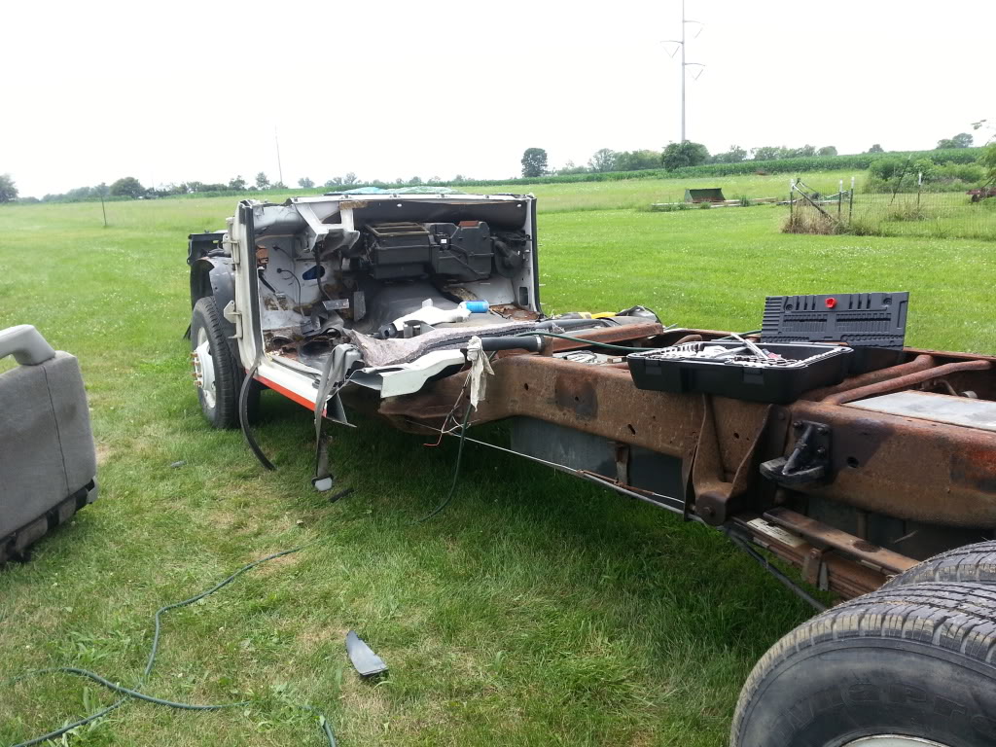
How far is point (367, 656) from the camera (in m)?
3.080
